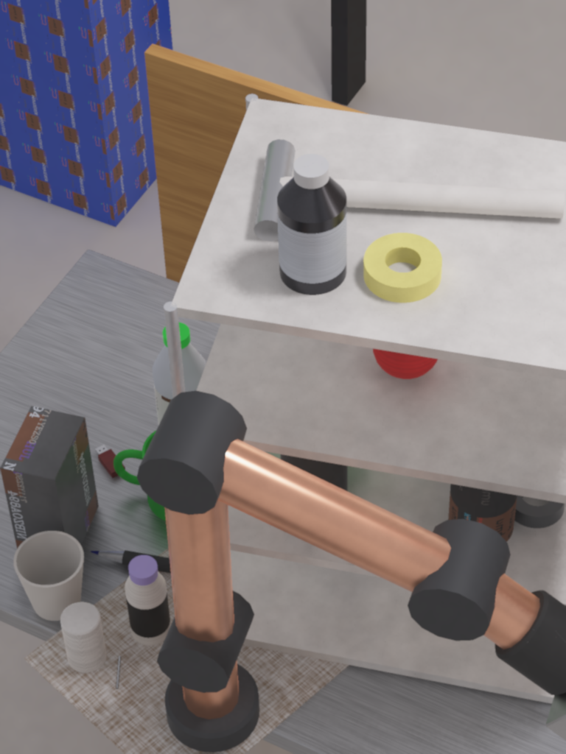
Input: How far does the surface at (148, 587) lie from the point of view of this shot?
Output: 2.01 m
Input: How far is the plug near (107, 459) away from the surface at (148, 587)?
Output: 0.27 m
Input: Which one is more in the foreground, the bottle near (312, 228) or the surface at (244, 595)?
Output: the bottle near (312, 228)
